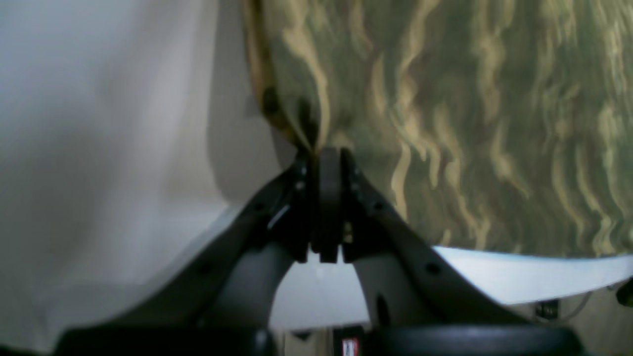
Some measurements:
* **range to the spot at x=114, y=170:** 5.3 inches.
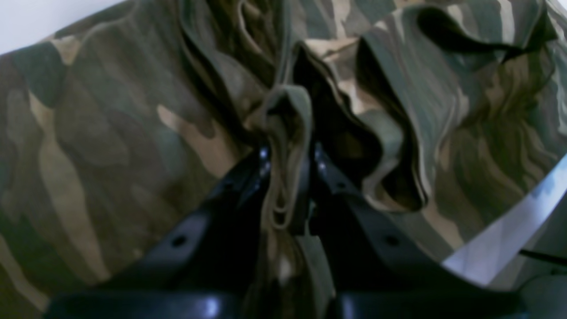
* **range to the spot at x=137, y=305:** 1.5 inches.
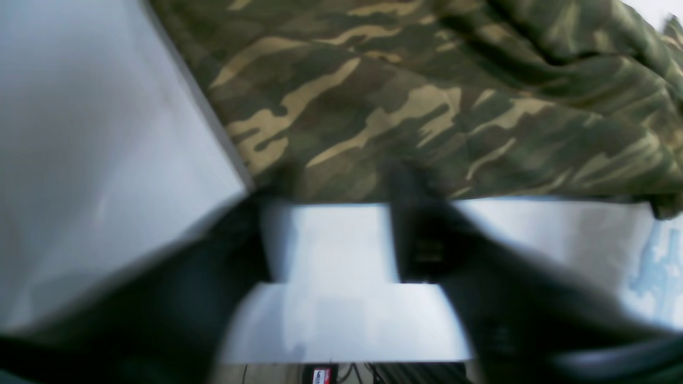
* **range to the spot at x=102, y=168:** 6.3 inches.
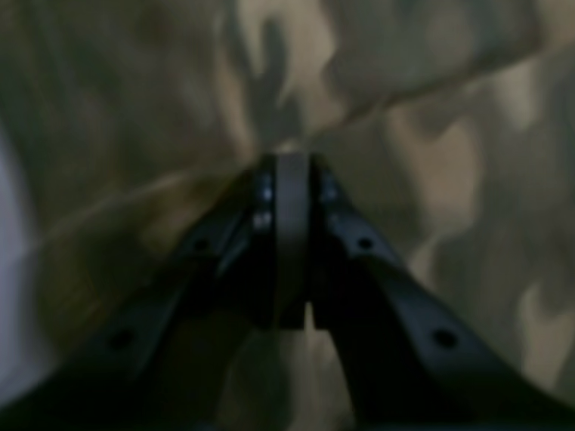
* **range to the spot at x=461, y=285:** 5.2 inches.
